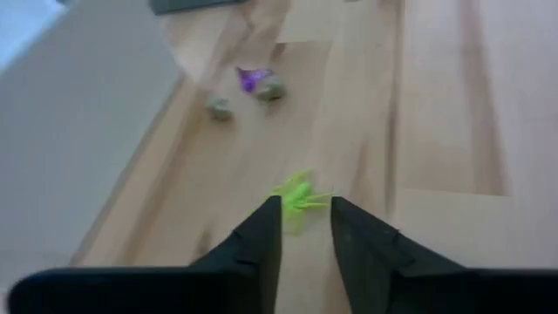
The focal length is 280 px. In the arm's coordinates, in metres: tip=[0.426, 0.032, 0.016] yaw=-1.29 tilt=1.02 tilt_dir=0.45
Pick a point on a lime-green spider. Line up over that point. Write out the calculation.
Lime-green spider: at (299, 195)
Spot straight below the gripper: (316, 230)
Offset right in the image: about -0.007 m
Offset up in the image: about 0.018 m
Image right, in the arm's axes = (cos(yaw), sin(yaw)) = (cos(-1.29), sin(-1.29)) = (0.277, -0.961)
Image up, in the arm's axes = (-sin(yaw), cos(yaw)) = (0.961, 0.277)
Move = offset right * image right + offset up * image up = -0.007 * (0.277, -0.961) + 0.018 * (0.961, 0.277) = (0.015, 0.012) m
Target = tip + move = (0.426, 0.032) + (0.015, 0.012) = (0.441, 0.044) m
Distance to move = sqrt(0.015^2 + 0.012^2) = 0.019 m
Lined up to begin with (within 0.02 m)? 0.019 < 0.02, so yes
